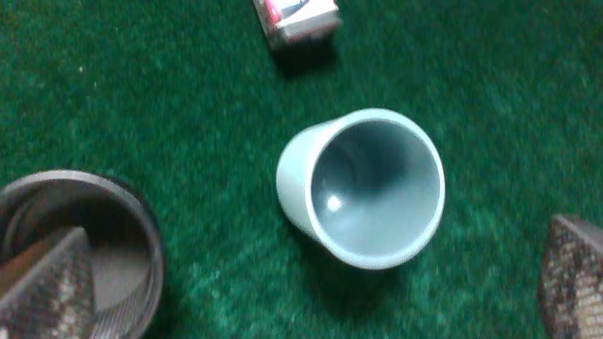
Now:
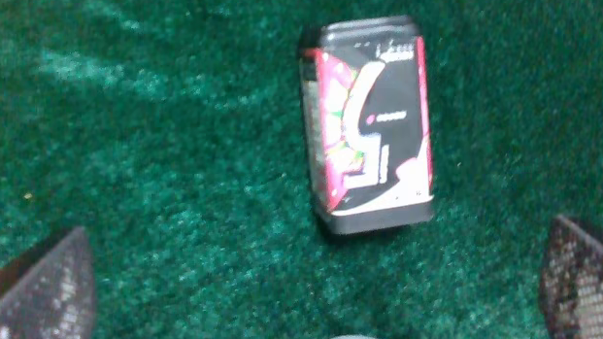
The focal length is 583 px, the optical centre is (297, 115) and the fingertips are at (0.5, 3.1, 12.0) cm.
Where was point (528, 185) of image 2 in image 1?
[412, 15]
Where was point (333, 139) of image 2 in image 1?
out of view
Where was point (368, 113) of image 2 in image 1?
out of view
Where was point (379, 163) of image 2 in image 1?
out of view
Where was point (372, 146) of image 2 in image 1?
out of view
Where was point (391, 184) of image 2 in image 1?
out of view
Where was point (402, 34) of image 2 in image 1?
out of view
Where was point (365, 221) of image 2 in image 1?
[297, 28]
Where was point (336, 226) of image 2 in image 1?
[281, 38]
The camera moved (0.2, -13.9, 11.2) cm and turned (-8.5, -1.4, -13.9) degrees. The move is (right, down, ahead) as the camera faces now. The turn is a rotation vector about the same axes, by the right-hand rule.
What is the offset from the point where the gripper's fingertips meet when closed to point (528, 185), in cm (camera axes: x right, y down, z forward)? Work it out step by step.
In image 1: (412, 15)
Lens distortion: small
Without the rotation = (412, 15) rotated by (8.5, 1.4, 13.9) degrees = (463, -43)
Disparity in y = -43 − 185 = -228 px
Pixels from centre = -43 − 115 = -158 px
Depth = (focal length × move down − pixels from centre × move ahead) / disparity = (583 × (-13.9) − (-158) × 11.2) / (-228) = (-8103.7 − (-1769.6)) / (-228) = -6334.1 / (-228) = 27.8 cm
Right of the camera = (x − centre x) × depth / focal length = (528 − 297) × 27.8 / 583 = 11.0 cm
Down from the camera = (y − centre y) × depth / focal length = (185 − 115) × 27.8 / 583 = 3.3 cm
Offset = (right, down, depth) − fingertips = (11.0, 3.3, 27.8) − (0.5, 3.1, 12.0) = (10.5, 0.2, 15.8) cm
Between the fingers? no
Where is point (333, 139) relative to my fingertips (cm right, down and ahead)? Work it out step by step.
In image 1: out of view, so can't triangulate
Estimated depth ≈ 21.5 cm
Right of the camera = (x − centre x) × depth / focal length = (333 − 297) × 21.5 / 583 = 1.3 cm
Down from the camera = (y − centre y) × depth / focal length = (139 − 115) × 21.5 / 583 = 0.9 cm
Offset = (right, down, depth) − fingertips = (1.3, 0.9, 21.5) − (0.5, 3.1, 12.0) = (0.8, -2.2, 9.5) cm
Between the fingers? no
